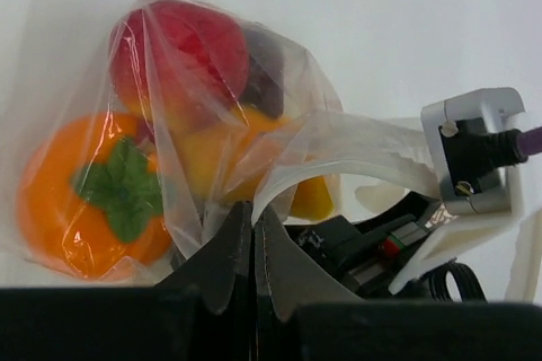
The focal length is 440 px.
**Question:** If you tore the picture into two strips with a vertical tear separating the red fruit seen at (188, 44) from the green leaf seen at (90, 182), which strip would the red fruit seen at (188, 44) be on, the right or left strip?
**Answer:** right

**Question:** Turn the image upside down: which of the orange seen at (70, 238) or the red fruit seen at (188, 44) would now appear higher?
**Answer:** the orange

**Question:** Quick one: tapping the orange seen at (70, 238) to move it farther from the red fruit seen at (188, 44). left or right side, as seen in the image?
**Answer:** right

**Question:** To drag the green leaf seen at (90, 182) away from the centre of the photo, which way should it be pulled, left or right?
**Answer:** left

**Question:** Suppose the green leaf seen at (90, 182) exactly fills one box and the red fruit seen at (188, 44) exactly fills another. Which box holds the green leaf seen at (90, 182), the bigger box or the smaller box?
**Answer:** the smaller box

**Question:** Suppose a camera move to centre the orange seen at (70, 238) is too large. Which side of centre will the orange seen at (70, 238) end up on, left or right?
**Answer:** right

